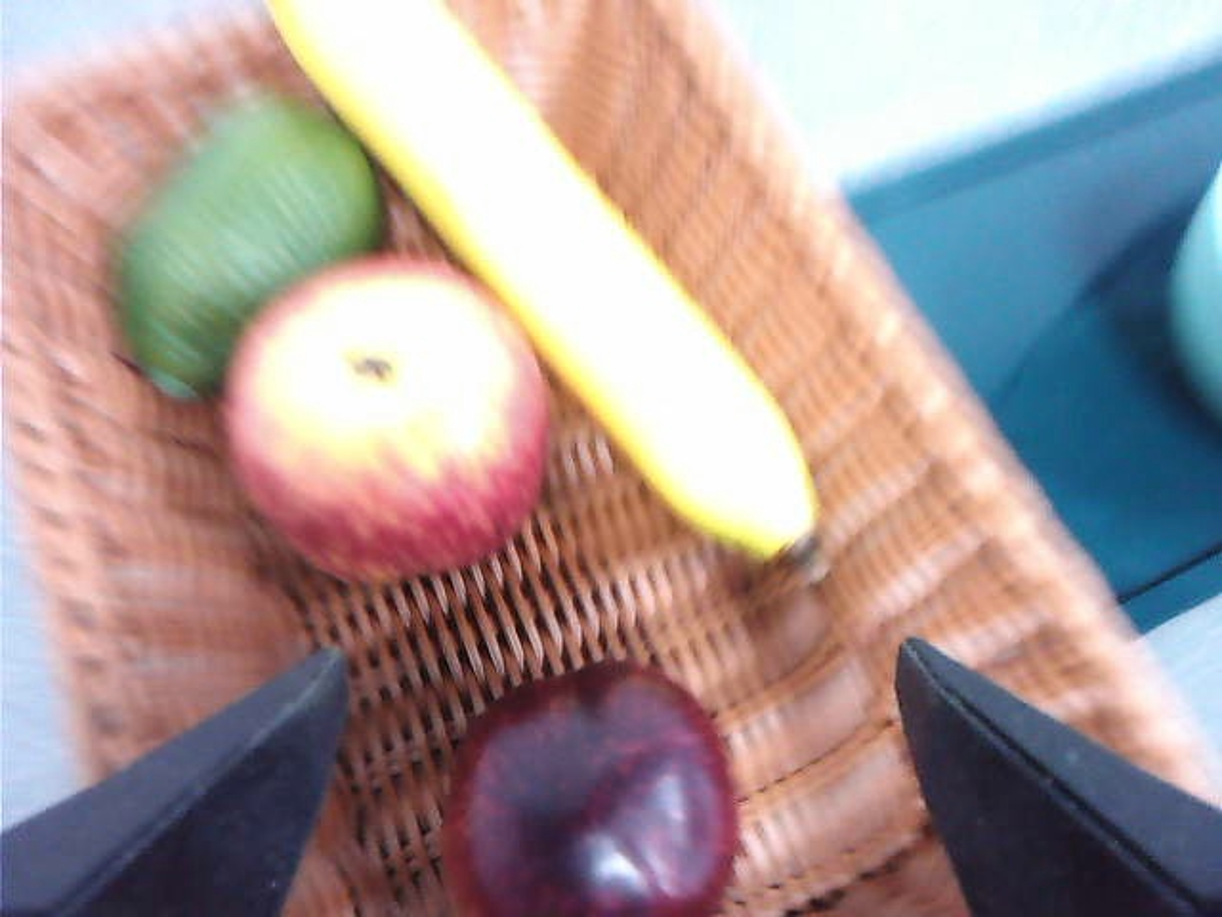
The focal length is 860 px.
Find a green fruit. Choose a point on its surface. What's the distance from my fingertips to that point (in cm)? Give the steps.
Where the fingertips would meet: pixel (632, 668), depth ≈ 12.3 cm
Green fruit: pixel (245, 237), depth ≈ 20.7 cm
Forward = object depth − fingertip depth = 20.7 − 12.3 = 8.4 cm
Right of the fingertips ≈ -9.1 cm
Down from the fingertips ≈ -8.2 cm
Total distance = √(forward² + right² + down²) = √(8.4² + (-9.1)² + (-8.2)²) = 14.9 cm
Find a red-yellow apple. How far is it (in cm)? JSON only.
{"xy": [386, 413], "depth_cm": 17.4}
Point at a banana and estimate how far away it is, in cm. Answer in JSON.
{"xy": [556, 287], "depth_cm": 21.3}
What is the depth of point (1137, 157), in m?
0.306
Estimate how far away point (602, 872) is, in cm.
15.1
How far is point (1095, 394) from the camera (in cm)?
26.8
